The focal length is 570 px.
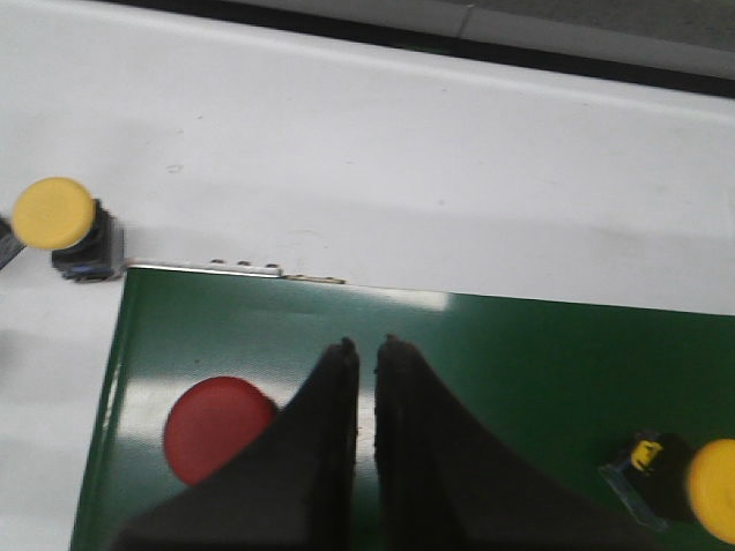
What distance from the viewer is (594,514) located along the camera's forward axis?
0.201ft

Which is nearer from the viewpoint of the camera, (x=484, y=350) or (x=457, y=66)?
(x=484, y=350)

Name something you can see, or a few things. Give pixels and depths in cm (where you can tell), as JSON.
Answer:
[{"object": "yellow button", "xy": [706, 492], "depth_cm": 23.3}, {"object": "red button", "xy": [215, 430]}]

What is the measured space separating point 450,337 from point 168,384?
0.139m

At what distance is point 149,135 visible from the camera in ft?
1.221

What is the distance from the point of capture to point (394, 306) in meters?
0.292

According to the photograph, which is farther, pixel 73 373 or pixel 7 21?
pixel 7 21

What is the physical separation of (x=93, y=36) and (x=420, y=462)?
1.345ft

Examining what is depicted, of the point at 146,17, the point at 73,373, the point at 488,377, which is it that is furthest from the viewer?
the point at 146,17

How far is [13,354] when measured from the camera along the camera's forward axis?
33.0 cm

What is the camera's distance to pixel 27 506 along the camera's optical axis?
31.2 centimetres

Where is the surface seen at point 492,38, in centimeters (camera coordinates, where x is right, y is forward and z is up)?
(9.1, 40.5, 17.1)

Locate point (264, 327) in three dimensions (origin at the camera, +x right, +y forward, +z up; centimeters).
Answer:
(-5.1, 28.3, -2.6)

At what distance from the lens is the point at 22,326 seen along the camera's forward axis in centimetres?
33.4

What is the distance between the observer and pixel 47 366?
1.083ft

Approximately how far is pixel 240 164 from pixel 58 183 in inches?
4.65

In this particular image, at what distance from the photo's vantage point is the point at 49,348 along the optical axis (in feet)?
1.091

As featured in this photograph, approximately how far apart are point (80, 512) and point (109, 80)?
270mm
